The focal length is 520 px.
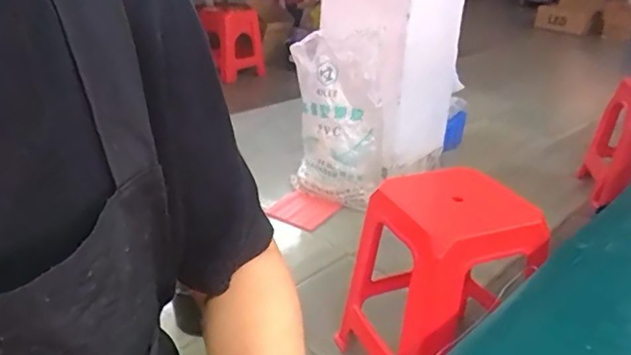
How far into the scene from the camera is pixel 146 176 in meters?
0.262

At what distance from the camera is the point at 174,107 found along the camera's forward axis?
0.268 meters

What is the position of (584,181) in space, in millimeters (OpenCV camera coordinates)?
(1098, 15, 2143)

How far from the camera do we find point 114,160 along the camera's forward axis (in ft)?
0.798

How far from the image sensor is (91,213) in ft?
0.743

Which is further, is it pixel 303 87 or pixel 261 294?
pixel 303 87

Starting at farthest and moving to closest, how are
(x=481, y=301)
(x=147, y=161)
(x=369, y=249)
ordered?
(x=481, y=301) → (x=369, y=249) → (x=147, y=161)

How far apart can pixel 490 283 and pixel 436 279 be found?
0.532 m

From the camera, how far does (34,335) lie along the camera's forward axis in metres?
0.210

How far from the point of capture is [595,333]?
0.386 m

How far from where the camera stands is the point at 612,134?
6.598 ft

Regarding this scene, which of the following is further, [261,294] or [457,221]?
[457,221]

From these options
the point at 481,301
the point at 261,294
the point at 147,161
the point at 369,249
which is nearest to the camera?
the point at 147,161

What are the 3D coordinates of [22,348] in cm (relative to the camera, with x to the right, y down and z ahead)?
(-11.8, 6.8, 21.0)

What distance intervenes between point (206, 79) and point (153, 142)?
50 millimetres

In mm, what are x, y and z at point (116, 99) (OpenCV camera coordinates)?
(-90, -35, 237)

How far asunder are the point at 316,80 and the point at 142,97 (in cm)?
162.8

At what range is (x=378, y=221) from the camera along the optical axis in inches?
44.15

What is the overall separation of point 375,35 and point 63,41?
1.601 meters

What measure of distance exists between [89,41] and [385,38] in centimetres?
157.6

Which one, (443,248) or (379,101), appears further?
(379,101)

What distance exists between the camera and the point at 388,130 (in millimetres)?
1859

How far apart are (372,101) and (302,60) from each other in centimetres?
31.3
